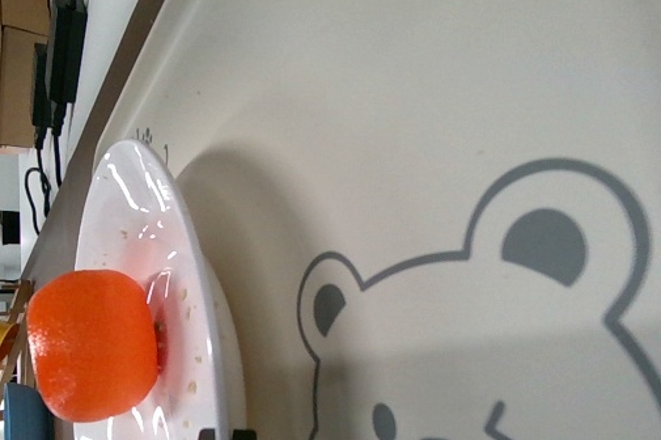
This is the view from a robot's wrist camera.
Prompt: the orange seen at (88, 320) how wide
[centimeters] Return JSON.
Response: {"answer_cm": 5.7}

